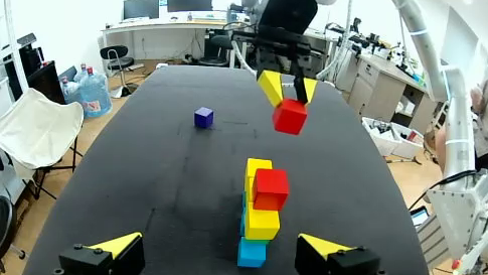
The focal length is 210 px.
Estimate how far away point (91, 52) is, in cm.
211.4
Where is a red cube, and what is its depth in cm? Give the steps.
Location: (271, 190)
Opposite edges: (269, 209), (271, 169)
Span in the image = √((271 - 269)² + (209 - 169)²) = 40 px
Physical span ≈ 4.0 cm
Depth = focal length × physical span / span in the image = 210 × 4.0 / 40 = 21.0 cm
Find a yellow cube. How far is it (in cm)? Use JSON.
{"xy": [262, 223], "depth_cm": 19.8}
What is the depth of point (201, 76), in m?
0.68
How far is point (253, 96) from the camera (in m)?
0.58
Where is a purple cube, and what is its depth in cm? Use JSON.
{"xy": [203, 115], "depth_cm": 43.9}
